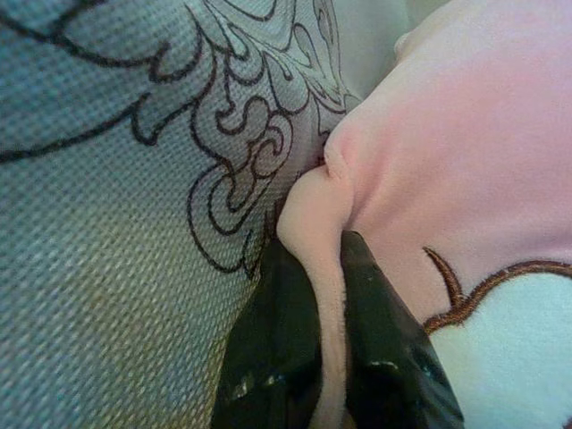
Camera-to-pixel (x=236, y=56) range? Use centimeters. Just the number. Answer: 7.2
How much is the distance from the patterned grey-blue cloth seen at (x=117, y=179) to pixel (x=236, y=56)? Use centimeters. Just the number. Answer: 3.4
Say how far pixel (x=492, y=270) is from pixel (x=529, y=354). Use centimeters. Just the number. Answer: 1.9
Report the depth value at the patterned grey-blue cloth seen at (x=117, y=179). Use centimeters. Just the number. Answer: 6.1
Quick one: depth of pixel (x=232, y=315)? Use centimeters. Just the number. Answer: 7.9
